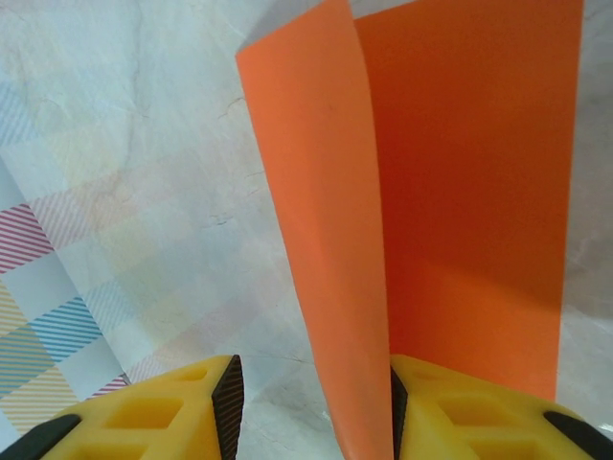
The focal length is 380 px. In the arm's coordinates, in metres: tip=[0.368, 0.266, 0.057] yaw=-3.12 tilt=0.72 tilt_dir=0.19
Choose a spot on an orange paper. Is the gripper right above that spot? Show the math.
Orange paper: at (469, 83)
Where the gripper would land: (394, 287)
Offset right in the image ≈ 0.010 m
Offset up in the image ≈ 0.062 m
Image right, in the arm's axes = (cos(yaw), sin(yaw)) = (cos(-3.12), sin(-3.12)) = (-1.000, -0.022)
Image up, in the arm's axes = (-sin(yaw), cos(yaw)) = (0.022, -1.000)
Move = offset right · image right + offset up · image up = 0.010 · (-1.000, -0.022) + 0.062 · (0.022, -1.000) = (-0.009, -0.062) m
New position = tip + move = (0.368, 0.266) + (-0.009, -0.062) = (0.359, 0.204) m
Distance to move = √((-0.009)² + (-0.062)²) = 0.063 m
Lined up (within 0.02 m)? 0.063 ≥ 0.02, so no
